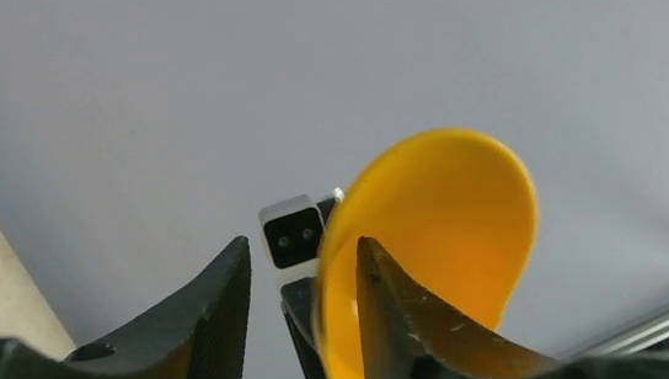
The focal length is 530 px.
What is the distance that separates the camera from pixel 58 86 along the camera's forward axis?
0.65 m

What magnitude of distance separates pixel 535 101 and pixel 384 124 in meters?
0.21

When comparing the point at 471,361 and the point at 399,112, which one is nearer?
the point at 471,361

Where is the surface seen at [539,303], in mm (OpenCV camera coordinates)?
(311, 173, 831)

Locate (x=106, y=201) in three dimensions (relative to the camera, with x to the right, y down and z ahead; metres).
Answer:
(-0.306, 0.016, 0.695)

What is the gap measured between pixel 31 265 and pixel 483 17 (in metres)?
0.68

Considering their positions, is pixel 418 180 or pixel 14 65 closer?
pixel 418 180

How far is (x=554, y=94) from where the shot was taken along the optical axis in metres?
0.75

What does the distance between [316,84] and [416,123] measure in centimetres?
14.7

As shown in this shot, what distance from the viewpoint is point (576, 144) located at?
0.77 m

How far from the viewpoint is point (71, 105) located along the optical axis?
2.157 feet

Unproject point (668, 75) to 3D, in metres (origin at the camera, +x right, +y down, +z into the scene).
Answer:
(0.468, -0.160, 0.766)

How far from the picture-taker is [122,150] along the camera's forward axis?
681 millimetres

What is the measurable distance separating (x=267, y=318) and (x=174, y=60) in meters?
0.38

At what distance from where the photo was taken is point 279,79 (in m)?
0.69

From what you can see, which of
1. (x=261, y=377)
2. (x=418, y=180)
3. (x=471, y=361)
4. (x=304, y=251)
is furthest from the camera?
(x=261, y=377)

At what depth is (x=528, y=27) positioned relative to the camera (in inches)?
28.35

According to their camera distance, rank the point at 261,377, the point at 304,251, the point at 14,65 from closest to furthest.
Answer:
the point at 304,251 < the point at 14,65 < the point at 261,377

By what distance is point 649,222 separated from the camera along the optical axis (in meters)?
0.82

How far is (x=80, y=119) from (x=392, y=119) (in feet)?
1.34

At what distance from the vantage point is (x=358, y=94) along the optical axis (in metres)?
0.71

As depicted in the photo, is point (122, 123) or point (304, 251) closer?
point (304, 251)

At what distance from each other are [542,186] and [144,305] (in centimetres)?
59.5
